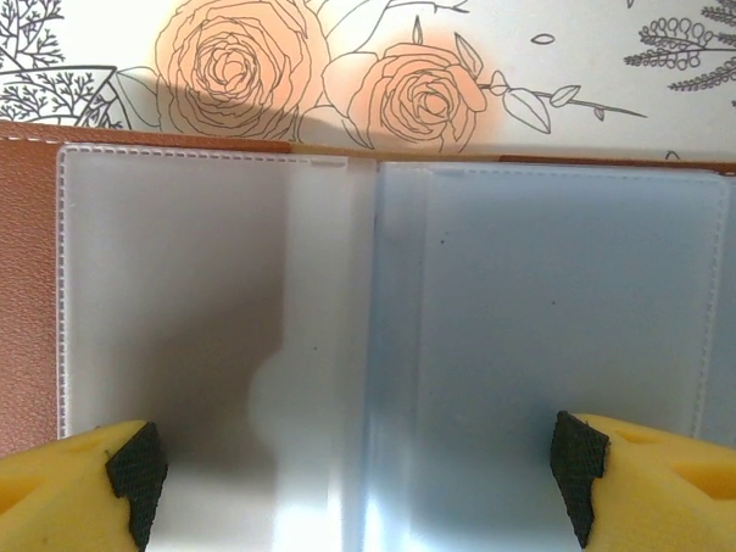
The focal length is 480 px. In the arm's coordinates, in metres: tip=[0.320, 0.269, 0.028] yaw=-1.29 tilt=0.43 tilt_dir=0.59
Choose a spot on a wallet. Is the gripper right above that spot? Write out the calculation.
Wallet: pixel (9, 284)
Going straight down, the gripper lands at: (360, 435)
Gap right in the picture: about -0.070 m
Gap up in the picture: about 0.032 m
Picture right, in the arm's axes = (cos(yaw), sin(yaw)) = (cos(-1.29), sin(-1.29)) = (0.277, -0.961)
Picture up, in the arm's axes = (-sin(yaw), cos(yaw)) = (0.961, 0.277)
Move = gap right * picture right + gap up * picture up = -0.070 * (0.277, -0.961) + 0.032 * (0.961, 0.277) = (0.011, 0.076) m
Goal = tip + move = (0.320, 0.269) + (0.011, 0.076) = (0.331, 0.345) m
Distance to move = sqrt(0.011^2 + 0.076^2) = 0.077 m
Lined up (within 0.02 m)? 0.077 >= 0.02, so no
